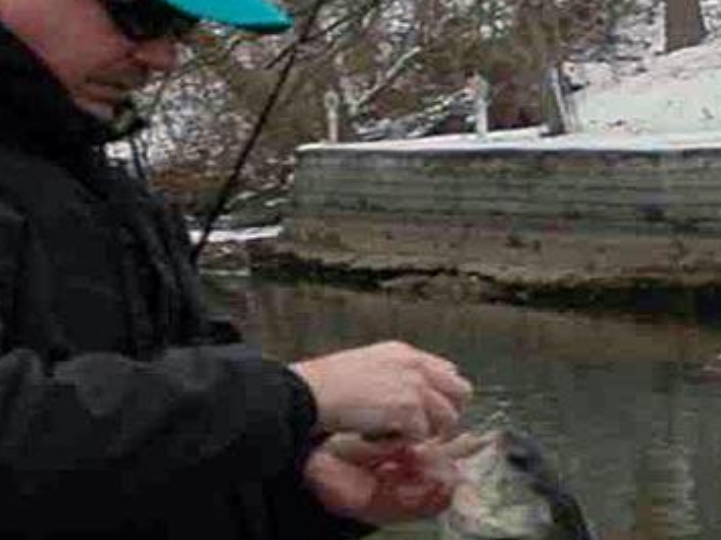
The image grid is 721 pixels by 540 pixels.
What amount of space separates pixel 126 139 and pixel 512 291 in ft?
84.3

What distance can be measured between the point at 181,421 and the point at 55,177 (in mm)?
364

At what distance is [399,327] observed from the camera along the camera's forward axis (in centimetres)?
2634

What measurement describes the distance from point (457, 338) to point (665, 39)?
641 inches

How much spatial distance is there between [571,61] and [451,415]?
36.9m

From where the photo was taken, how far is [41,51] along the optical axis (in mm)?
2842

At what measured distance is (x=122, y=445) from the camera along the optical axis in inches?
98.8

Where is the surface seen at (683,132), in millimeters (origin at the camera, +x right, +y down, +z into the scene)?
(2887, -1228, 34012)

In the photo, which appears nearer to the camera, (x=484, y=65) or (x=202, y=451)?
(x=202, y=451)

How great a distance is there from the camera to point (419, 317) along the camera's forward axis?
27.3 metres

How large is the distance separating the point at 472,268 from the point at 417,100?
9.12 m

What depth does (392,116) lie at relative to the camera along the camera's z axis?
1538 inches

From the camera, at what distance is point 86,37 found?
2.85 meters

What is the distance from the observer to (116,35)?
113 inches

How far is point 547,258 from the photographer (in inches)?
1167

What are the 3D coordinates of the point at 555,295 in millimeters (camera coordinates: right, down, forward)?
(1437, 187, 28065)

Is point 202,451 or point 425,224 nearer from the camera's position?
point 202,451

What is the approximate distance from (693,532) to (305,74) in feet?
54.9

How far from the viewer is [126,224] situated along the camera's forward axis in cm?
293

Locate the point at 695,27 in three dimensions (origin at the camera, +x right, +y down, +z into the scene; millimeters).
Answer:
(3498, -2537, 39710)
